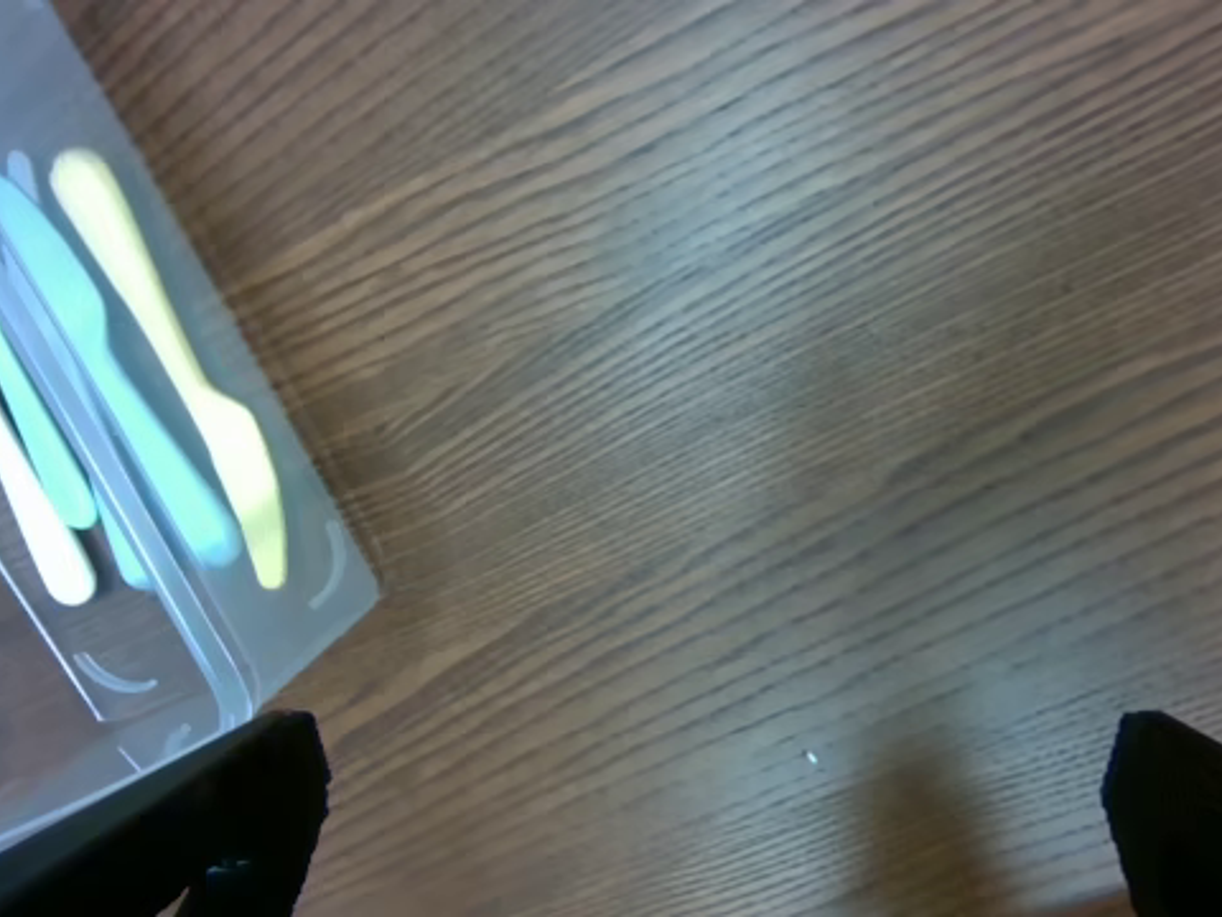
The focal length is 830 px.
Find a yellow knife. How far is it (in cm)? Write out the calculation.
Position in the image: (95, 207)
Edges: (72, 151), (286, 556)
Apparent size = sqrt((286 - 72)**2 + (556 - 151)**2) = 458 px
Actual size ~ 16.6 cm
Depth = focal length * actual size / apparent size = 830 * 16.6 / 458 = 30.1 cm
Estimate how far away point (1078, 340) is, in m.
0.27
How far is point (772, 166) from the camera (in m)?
0.27
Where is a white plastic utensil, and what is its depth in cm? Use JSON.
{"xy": [62, 564], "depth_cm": 34.1}
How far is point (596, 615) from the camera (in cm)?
31.6
